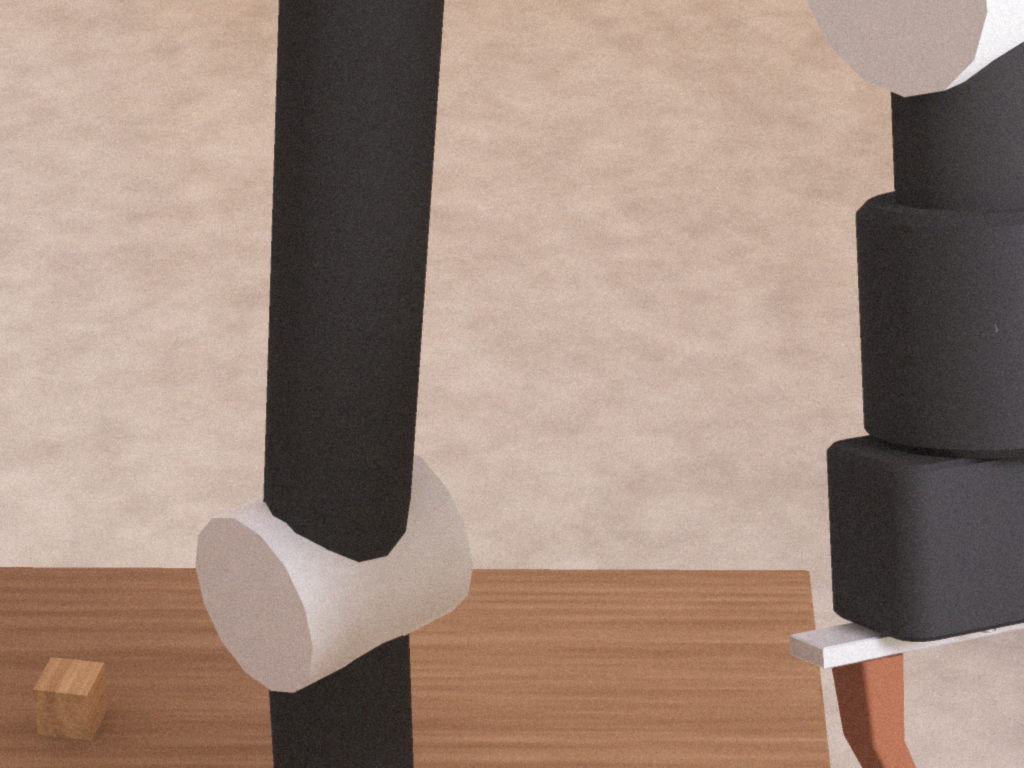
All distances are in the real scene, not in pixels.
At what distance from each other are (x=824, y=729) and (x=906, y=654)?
1.424m

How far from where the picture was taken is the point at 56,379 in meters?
3.084

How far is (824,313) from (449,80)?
0.697m

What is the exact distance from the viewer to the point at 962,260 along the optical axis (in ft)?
2.619

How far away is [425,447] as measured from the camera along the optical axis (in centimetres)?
296.7

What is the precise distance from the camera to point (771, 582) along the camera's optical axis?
1.354 m

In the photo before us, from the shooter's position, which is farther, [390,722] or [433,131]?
[390,722]

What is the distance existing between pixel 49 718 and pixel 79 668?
0.024m

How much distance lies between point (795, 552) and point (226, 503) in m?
0.537

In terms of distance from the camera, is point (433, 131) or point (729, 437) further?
point (729, 437)

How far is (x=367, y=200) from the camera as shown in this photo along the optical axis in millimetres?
966

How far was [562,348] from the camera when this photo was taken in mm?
3126

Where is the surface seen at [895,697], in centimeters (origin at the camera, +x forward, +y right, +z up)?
(82.8, 10.4, -8.5)

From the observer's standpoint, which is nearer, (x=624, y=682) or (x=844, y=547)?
(x=844, y=547)

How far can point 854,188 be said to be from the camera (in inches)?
134.76

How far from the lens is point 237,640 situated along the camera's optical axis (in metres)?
1.084

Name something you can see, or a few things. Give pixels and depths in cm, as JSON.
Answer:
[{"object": "block", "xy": [71, 698], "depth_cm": 125.1}]

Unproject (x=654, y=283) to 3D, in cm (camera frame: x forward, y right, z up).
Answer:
(324.1, 15.1, 10.6)
